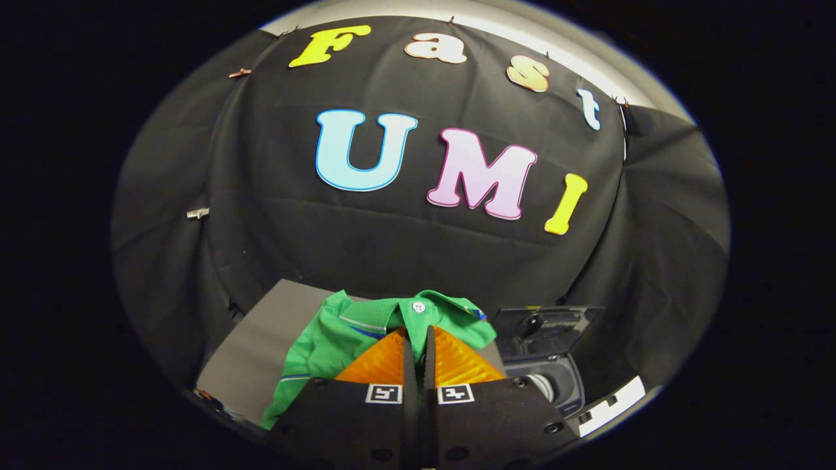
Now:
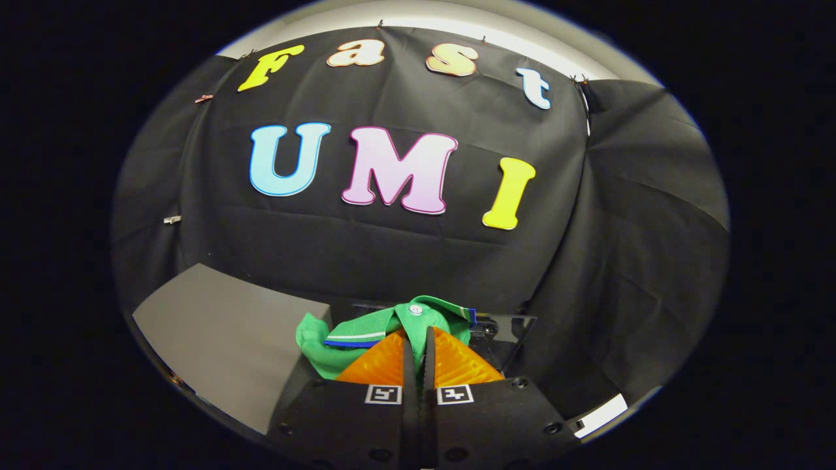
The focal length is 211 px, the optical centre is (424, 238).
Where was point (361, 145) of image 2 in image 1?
[452, 146]
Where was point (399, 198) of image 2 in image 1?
[483, 203]
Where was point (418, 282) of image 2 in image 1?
[485, 280]
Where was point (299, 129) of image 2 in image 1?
[381, 119]
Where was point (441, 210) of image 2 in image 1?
[517, 216]
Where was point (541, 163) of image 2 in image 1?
[592, 179]
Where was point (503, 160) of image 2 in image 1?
[567, 176]
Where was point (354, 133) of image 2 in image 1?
[444, 133]
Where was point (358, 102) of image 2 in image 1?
[445, 100]
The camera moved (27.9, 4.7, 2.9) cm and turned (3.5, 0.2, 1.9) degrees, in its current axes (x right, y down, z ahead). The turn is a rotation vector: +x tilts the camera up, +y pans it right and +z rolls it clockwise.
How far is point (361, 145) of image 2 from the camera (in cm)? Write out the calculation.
Match in image 1: (452, 146)
Lens distortion: too large to triangulate
Depth by eye ~ 60.3 cm
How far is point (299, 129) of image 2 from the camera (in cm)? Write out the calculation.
Match in image 1: (381, 119)
Lens distortion: too large to triangulate
Depth by eye ~ 53.6 cm
